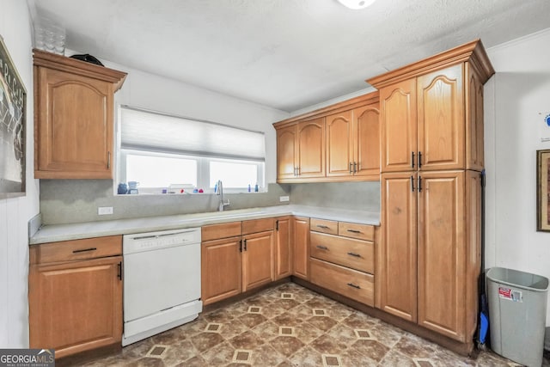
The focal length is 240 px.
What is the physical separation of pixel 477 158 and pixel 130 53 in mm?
3224

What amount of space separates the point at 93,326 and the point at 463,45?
3.41 meters

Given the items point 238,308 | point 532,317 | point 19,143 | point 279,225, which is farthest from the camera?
point 279,225

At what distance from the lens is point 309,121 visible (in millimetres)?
3342

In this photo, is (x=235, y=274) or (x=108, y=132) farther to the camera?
(x=235, y=274)

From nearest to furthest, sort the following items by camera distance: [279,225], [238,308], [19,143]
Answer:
1. [19,143]
2. [238,308]
3. [279,225]

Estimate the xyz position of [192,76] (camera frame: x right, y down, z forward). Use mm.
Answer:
(-949, -1219, 2719)

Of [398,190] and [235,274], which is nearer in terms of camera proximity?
[398,190]

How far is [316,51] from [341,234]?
185 centimetres

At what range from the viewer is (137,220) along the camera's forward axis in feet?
7.83

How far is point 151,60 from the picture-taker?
2361 millimetres

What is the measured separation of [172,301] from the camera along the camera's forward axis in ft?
6.93

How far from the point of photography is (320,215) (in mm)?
2891

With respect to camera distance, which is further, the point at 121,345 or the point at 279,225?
the point at 279,225

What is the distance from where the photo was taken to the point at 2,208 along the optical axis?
1.06 meters

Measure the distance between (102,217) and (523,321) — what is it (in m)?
3.60

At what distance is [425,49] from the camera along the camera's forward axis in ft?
7.09

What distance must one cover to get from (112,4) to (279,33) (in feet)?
3.91

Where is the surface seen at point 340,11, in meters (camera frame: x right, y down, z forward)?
(0.46, -1.21, 1.67)

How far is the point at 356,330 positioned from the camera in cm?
214

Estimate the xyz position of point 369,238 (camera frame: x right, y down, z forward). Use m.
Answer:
(0.94, 0.55, 2.38)

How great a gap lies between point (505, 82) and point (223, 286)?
127 inches

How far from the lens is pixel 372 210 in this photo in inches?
119
